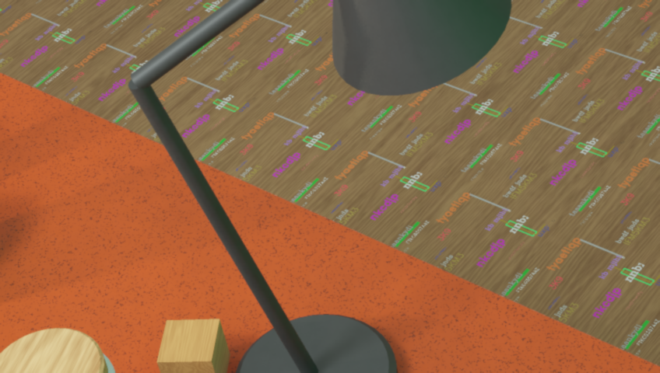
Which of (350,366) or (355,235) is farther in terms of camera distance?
(355,235)

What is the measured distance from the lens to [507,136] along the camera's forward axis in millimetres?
2511

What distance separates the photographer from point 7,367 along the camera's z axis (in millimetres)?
1043

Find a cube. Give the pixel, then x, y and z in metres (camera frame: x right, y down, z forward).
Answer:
(194,347), at (-0.096, 0.114, 1.162)

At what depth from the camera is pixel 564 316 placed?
2.230 m

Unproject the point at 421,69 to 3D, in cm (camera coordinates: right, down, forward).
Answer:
(5.2, -6.6, 93.4)

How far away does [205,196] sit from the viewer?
3.357 feet

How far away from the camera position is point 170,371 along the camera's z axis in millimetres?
1163

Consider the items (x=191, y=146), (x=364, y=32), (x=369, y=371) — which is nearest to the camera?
(x=364, y=32)

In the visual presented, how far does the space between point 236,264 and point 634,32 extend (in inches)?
66.80

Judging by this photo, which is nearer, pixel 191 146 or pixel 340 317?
pixel 340 317

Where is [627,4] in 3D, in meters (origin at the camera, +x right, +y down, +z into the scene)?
(0.489, -0.300, 2.701)

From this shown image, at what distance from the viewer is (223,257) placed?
50.41 inches

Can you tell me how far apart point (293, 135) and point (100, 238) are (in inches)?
50.49

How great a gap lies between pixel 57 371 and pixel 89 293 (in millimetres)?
243

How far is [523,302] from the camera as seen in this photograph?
7.414ft

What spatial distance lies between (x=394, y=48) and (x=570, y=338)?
329 mm

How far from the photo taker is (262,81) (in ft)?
8.851
